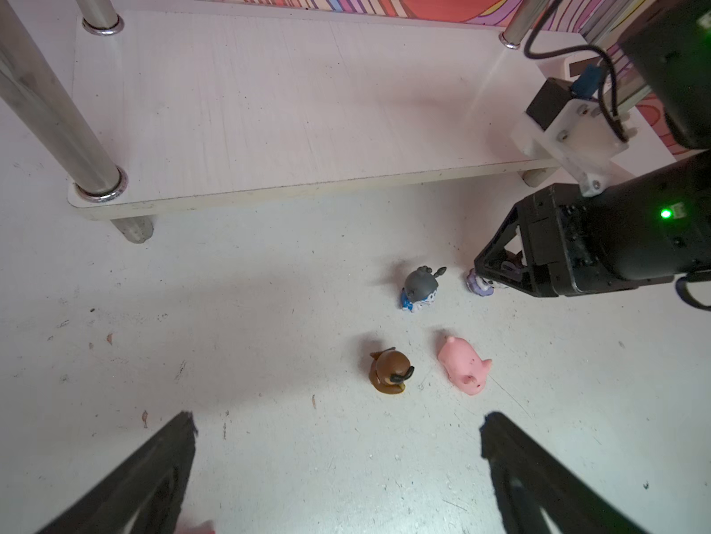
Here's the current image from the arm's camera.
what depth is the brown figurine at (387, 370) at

0.228 m

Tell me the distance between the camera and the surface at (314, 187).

0.242 m

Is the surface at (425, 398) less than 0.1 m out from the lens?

no

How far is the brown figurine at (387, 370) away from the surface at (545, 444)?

0.172 m

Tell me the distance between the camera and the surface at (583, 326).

0.341 m

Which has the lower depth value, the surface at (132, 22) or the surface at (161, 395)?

the surface at (161, 395)

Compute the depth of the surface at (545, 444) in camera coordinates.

0.280 m

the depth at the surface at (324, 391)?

0.246 m

